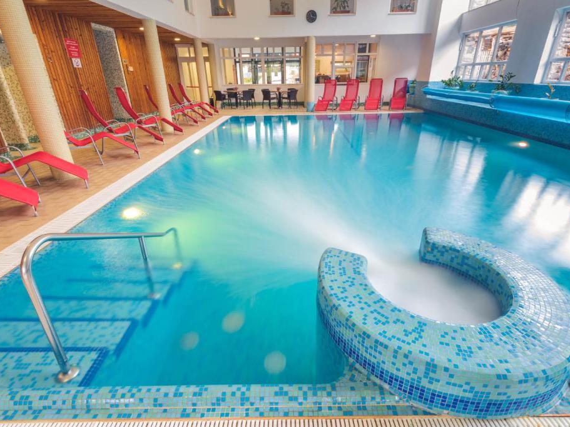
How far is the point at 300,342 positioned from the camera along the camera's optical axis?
2.02 m

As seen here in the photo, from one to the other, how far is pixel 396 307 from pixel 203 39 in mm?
14113

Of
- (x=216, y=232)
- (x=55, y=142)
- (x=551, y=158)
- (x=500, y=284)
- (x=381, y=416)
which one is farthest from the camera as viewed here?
(x=551, y=158)

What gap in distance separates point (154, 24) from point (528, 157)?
29.5ft

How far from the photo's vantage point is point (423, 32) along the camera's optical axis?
11.8m

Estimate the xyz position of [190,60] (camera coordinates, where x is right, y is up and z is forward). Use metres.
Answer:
(-4.73, 7.68, 15.24)

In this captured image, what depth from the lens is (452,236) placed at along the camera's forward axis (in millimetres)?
2354

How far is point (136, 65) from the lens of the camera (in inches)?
437

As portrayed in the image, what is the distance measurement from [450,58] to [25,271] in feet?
47.0

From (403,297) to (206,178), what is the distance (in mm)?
3812

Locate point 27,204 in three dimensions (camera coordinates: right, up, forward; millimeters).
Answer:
(-3017, 110, 3574)

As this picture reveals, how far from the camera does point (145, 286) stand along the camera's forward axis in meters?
2.51

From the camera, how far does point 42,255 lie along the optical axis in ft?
9.51

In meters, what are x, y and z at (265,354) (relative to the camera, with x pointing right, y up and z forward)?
(-0.12, -0.89, 1.92)

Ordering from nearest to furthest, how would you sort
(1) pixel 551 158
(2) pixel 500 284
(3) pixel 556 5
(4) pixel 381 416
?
(4) pixel 381 416
(2) pixel 500 284
(1) pixel 551 158
(3) pixel 556 5

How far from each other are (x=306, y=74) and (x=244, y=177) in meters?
9.34

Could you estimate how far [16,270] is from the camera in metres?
2.58

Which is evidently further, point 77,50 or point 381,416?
point 77,50

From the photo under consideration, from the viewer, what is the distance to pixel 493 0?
32.3 ft

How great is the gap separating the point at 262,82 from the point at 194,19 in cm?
442

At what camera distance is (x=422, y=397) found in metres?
1.34

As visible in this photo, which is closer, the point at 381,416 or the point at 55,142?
the point at 381,416

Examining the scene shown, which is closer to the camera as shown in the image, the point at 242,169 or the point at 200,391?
the point at 200,391
